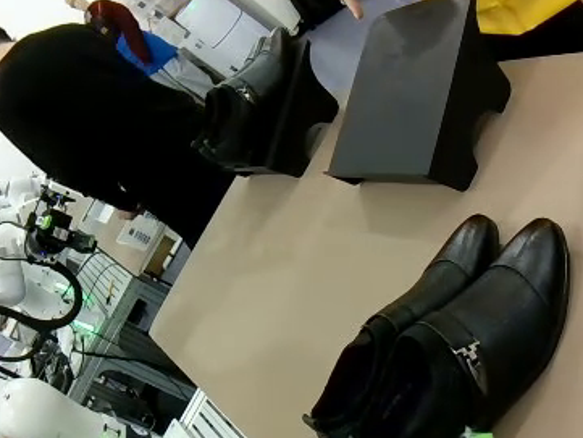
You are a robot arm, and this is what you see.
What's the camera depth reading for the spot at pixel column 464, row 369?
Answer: Roughly 42.6 centimetres.
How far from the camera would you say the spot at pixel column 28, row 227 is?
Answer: Roughly 111.5 centimetres.
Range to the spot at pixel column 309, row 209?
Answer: Roughly 93.2 centimetres.
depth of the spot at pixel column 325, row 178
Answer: Roughly 94.4 centimetres.
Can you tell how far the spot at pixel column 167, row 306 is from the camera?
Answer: Roughly 119.1 centimetres.
